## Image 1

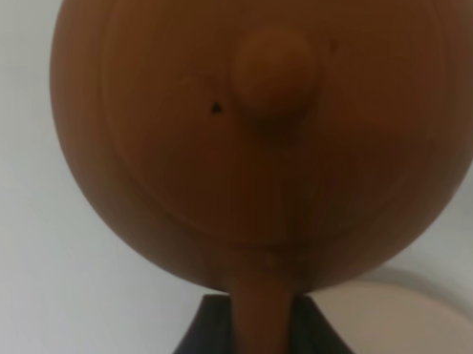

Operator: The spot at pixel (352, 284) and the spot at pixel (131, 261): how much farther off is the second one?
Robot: about 51 mm
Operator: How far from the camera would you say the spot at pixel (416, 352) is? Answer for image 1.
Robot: about 265 mm
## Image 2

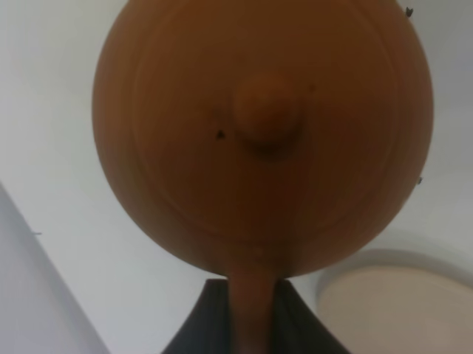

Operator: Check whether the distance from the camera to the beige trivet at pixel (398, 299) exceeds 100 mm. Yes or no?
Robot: yes
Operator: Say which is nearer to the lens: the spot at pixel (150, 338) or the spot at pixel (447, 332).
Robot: the spot at pixel (447, 332)
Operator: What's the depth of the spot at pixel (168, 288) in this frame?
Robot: about 338 mm
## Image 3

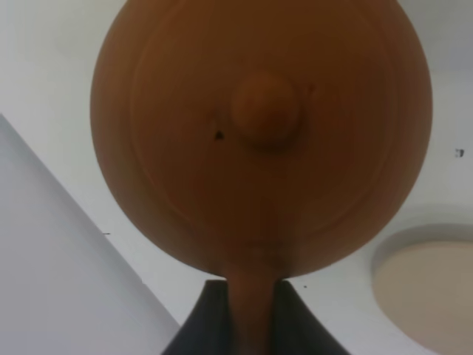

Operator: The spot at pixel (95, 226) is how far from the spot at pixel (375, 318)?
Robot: about 222 mm
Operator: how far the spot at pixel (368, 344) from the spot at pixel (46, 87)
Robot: about 288 mm
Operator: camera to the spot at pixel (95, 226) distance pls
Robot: about 364 mm
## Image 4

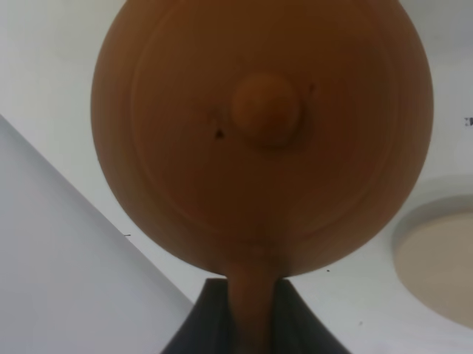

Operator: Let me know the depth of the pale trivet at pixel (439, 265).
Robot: about 252 mm
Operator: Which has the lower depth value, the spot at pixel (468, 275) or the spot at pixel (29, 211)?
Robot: the spot at pixel (468, 275)
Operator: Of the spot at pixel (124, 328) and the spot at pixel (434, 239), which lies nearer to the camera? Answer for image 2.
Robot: the spot at pixel (434, 239)
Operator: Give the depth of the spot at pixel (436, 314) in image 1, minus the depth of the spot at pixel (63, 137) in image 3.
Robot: -54 mm
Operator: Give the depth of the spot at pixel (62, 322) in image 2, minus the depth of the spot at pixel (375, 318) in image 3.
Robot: 60 mm
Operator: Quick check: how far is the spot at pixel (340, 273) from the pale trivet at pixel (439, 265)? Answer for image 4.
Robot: about 75 mm
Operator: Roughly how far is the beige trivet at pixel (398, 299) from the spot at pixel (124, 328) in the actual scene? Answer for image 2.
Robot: about 241 mm
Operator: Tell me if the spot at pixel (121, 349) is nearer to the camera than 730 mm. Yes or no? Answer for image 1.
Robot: yes
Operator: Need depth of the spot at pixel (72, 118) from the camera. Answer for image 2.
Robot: about 278 mm
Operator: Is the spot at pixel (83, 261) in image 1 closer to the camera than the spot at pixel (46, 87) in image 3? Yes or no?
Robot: no
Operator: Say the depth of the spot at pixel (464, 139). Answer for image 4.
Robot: about 197 mm
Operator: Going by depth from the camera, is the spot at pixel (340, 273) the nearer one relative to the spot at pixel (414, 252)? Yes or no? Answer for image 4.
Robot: no
